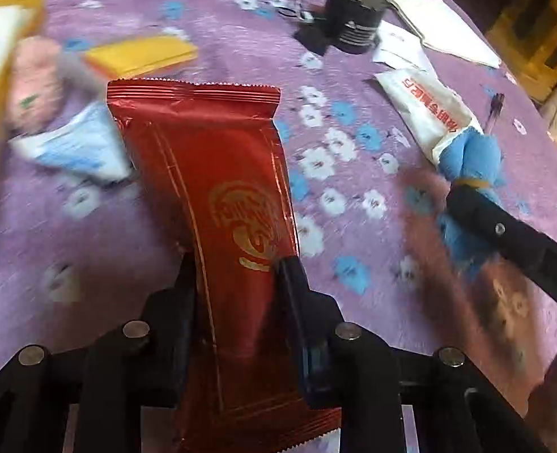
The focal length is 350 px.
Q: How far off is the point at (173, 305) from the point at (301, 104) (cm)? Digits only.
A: 18.8
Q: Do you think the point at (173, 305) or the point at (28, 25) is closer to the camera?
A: point at (173, 305)
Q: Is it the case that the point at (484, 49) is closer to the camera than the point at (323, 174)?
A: no
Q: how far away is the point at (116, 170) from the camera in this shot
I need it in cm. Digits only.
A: 15.2
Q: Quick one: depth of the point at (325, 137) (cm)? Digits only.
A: 23.1
